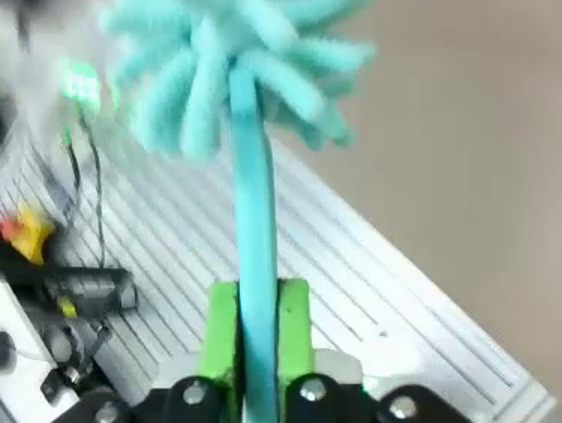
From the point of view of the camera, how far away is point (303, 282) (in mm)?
139

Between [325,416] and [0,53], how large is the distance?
836mm

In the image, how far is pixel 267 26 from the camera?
0.365 feet

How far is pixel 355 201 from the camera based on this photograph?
22.06 inches

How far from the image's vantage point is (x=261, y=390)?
0.129 m

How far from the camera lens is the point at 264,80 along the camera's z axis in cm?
12.0

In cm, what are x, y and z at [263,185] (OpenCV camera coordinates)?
(-0.4, -0.6, 12.8)

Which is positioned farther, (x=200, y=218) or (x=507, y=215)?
(x=200, y=218)

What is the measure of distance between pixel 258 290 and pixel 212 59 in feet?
0.180

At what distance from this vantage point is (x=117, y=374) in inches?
34.11

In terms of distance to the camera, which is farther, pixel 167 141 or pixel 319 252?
pixel 319 252

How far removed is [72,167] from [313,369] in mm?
932

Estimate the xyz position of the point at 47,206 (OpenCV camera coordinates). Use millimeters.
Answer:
(-448, -7, 977)

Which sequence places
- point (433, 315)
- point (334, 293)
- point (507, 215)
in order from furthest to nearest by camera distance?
point (334, 293) > point (433, 315) > point (507, 215)

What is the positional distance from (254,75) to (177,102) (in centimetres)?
2.2

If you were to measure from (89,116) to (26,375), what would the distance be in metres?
0.472

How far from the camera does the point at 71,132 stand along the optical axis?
0.911 metres

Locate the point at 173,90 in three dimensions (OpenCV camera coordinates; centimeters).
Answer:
(-2.6, -2.9, 12.8)

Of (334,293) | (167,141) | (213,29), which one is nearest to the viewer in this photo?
(213,29)

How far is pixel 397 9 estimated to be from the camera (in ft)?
1.812

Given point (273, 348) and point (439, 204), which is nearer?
point (273, 348)

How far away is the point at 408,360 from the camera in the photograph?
0.653 meters

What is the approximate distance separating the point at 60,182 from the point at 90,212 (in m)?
0.101
